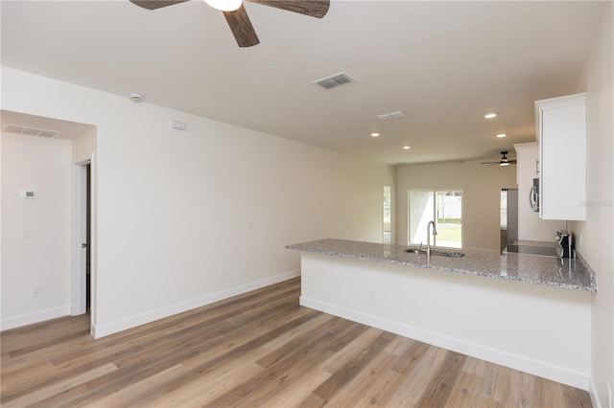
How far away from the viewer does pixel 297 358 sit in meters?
2.82

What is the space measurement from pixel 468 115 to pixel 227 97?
127 inches

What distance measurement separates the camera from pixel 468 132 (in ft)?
16.6

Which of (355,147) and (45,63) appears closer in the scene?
(45,63)

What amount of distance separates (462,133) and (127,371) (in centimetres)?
564

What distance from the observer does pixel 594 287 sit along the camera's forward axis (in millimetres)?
2068

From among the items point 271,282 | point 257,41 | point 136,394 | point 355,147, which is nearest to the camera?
point 257,41

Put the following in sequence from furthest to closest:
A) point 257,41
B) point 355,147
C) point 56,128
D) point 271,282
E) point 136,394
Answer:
point 355,147 → point 271,282 → point 56,128 → point 136,394 → point 257,41

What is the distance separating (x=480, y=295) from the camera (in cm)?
282

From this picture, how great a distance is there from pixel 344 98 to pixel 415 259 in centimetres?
198

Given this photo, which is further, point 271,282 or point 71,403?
point 271,282

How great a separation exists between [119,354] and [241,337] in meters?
1.18

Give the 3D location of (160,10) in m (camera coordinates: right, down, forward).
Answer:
(-0.95, -1.26, 1.92)

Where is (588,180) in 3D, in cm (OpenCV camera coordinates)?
(217, -18, 229)

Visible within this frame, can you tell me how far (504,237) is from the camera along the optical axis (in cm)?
531

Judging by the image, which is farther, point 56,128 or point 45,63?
point 56,128

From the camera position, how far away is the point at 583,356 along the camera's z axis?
92.4 inches

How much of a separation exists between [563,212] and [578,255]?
2.71 feet

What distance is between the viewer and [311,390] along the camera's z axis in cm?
236

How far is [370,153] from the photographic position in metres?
7.18

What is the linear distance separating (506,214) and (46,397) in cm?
634

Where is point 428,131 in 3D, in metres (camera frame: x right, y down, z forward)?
(2.03, -1.21, 4.97)

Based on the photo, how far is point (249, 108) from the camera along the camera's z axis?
152 inches
